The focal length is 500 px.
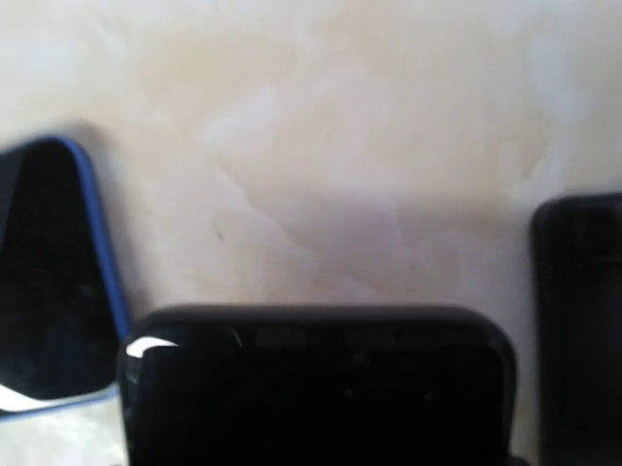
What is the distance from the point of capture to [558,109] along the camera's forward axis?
0.128 m

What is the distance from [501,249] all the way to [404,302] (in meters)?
0.030

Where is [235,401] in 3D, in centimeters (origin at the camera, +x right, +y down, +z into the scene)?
(-1.2, 2.9, 8.2)

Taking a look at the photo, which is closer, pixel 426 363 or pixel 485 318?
pixel 426 363

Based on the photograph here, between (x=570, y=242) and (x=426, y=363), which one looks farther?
(x=570, y=242)

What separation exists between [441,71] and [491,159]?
2.7cm

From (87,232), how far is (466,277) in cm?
10.0

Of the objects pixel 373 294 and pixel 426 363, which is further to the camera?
pixel 373 294

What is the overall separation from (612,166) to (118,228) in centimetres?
14.0

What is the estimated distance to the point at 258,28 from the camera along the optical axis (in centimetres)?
12.9

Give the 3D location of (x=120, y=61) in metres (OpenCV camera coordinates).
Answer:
(-0.052, -0.048, 0.129)

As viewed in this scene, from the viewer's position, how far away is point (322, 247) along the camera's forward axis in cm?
12.9

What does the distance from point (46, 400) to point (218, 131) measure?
87mm

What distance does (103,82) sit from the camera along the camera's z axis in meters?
0.129

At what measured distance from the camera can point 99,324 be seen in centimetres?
12.0

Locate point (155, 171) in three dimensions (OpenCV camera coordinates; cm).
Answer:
(-4.0, -1.7, 12.9)

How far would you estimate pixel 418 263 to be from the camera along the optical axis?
128 millimetres

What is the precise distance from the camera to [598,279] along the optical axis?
122mm

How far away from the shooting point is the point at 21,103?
12.9 centimetres

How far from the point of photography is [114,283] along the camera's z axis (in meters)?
0.121
